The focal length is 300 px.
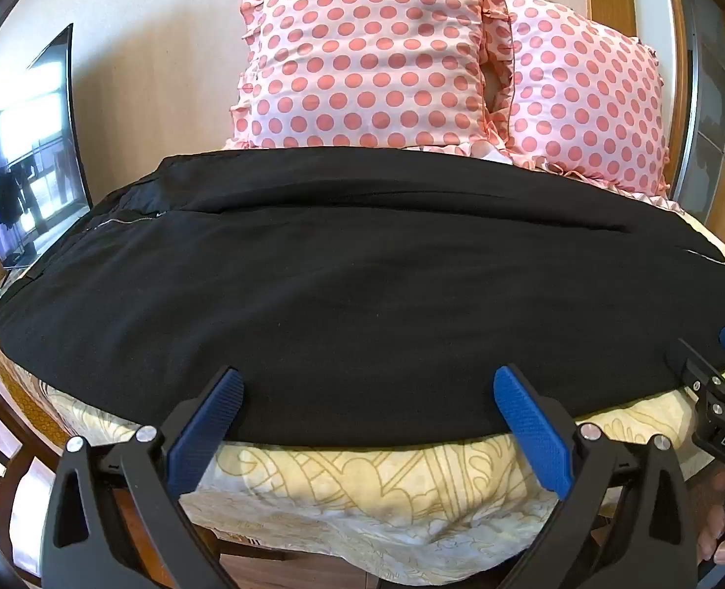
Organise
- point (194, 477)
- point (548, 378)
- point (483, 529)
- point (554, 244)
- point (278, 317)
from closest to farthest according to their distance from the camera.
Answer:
1. point (194, 477)
2. point (483, 529)
3. point (548, 378)
4. point (278, 317)
5. point (554, 244)

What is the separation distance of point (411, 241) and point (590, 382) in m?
0.14

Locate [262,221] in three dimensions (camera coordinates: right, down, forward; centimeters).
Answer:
(-7.8, -5.6, 22.0)

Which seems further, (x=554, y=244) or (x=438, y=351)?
(x=554, y=244)

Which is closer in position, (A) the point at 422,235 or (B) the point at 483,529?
(B) the point at 483,529

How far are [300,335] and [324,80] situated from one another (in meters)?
0.45

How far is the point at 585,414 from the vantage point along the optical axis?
0.10m

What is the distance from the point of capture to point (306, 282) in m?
0.16

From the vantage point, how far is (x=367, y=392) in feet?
0.36

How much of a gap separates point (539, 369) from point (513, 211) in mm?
169

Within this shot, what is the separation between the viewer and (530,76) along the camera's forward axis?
37.2 cm

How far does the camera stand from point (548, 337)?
0.422 ft

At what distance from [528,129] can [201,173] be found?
52.7cm

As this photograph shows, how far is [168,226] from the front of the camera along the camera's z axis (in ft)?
0.71

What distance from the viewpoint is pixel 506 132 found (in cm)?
45.6

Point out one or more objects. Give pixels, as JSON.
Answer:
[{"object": "TV screen", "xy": [32, 162]}]

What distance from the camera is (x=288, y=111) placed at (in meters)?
0.42

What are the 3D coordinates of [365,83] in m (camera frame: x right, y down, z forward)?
(0.003, -0.336, 0.398)
